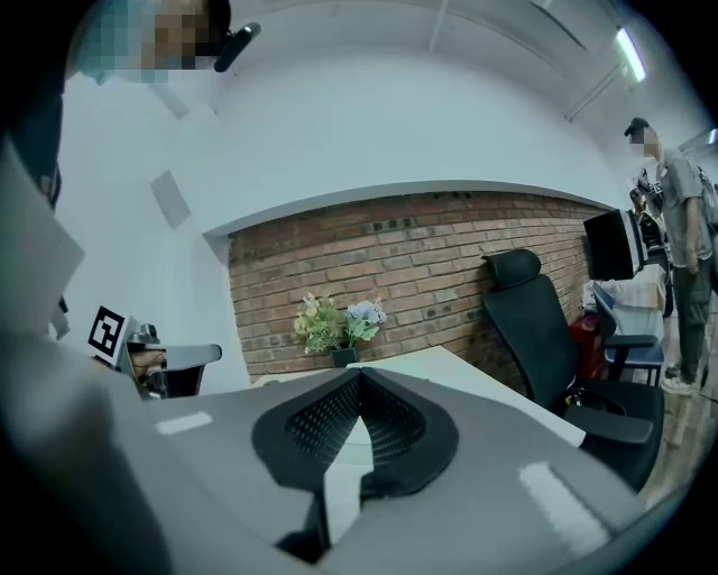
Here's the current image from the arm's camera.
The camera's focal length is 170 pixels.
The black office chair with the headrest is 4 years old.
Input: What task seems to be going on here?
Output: Operating a gripper in an office
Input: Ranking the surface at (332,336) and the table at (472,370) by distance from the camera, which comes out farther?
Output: the surface at (332,336)
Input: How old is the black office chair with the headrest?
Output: The black office chair is 4 years old.
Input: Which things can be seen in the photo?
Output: Gripper, flowers, white table, office chairs, brick wall, people, ceiling light
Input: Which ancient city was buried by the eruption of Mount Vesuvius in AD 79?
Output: Pompeii
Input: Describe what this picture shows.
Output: A fisheye view from a gripper shows an indoor room with a brick wall, flowers, office chairs and people standing nearby.
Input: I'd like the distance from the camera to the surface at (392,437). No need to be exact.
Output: 7 centimeters
